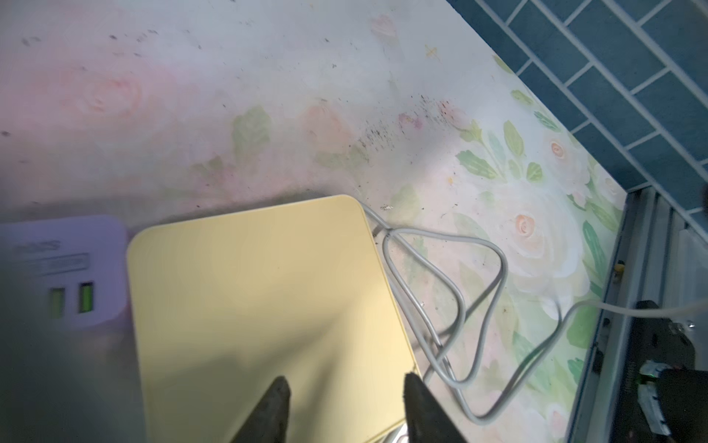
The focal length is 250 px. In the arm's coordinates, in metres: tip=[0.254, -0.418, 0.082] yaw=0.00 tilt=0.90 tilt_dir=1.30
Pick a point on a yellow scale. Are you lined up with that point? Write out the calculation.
Yellow scale: at (261, 296)
Spot straight below the gripper: (327, 371)
Offset right in the image ≈ -0.034 m
Offset up in the image ≈ 0.032 m
Image right, in the arm's axes = (cos(yaw), sin(yaw)) = (cos(0.00), sin(0.00)) = (1.000, 0.000)
Image up, in the arm's axes = (-sin(yaw), cos(yaw)) = (0.000, 1.000)
Move = offset right · image right + offset up · image up = -0.034 · (1.000, 0.000) + 0.032 · (0.000, 1.000) = (-0.034, 0.032) m
Target = tip + move = (0.254, -0.418) + (-0.034, 0.032) = (0.220, -0.386) m
Distance to move = √((-0.034)² + 0.032²) = 0.047 m
Lined up (within 0.02 m)? 0.047 ≥ 0.02, so no
